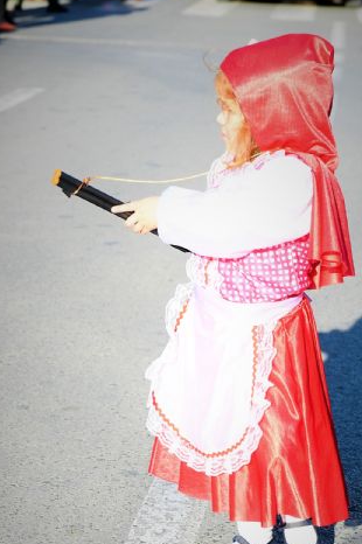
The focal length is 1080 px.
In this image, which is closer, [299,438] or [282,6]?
[299,438]

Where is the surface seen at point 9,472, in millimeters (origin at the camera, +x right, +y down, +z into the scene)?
(-517, 605, 3247)

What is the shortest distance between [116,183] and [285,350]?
4.00 meters

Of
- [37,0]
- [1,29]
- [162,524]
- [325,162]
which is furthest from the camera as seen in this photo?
[37,0]

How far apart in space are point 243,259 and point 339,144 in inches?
228

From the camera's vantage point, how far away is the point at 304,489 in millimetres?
2652

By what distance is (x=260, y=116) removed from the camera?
2.46 meters

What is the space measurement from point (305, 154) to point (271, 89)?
0.18 meters

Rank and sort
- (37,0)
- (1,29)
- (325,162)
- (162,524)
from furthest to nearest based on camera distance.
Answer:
(37,0)
(1,29)
(162,524)
(325,162)

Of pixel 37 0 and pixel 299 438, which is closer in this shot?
pixel 299 438

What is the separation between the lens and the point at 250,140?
2.56m

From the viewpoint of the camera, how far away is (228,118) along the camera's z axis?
2562mm

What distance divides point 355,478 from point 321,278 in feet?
2.99

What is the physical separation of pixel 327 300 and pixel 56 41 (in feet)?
28.7

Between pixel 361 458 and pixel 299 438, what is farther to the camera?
pixel 361 458

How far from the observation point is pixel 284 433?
262 cm

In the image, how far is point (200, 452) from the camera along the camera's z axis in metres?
2.66

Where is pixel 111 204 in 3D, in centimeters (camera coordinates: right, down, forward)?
(-17, -16, 265)

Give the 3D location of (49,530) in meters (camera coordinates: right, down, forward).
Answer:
(-0.36, 0.71, 2.94)

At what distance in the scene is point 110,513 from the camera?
3.05 metres

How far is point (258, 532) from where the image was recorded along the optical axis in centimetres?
281

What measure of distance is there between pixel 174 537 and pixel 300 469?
507 mm

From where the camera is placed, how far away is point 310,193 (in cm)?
249
